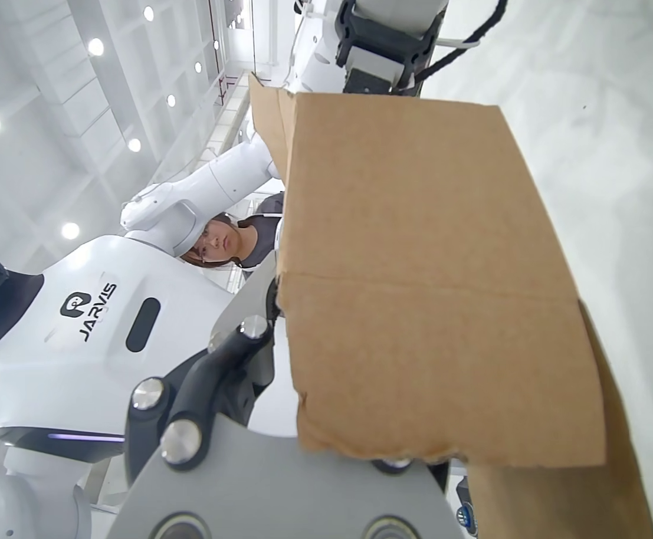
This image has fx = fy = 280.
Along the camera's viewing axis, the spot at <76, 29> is 317 cm out.
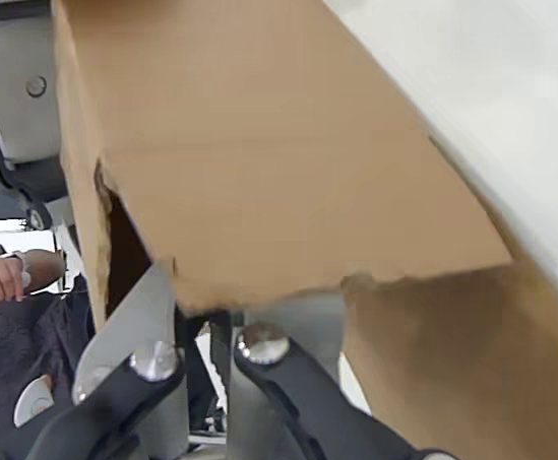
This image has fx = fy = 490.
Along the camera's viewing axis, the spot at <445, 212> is 11 cm out.
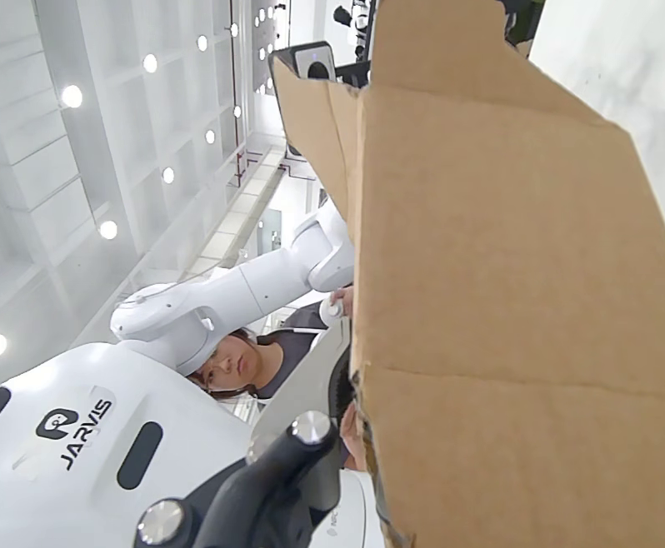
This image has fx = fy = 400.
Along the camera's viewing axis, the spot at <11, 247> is 443 cm out.
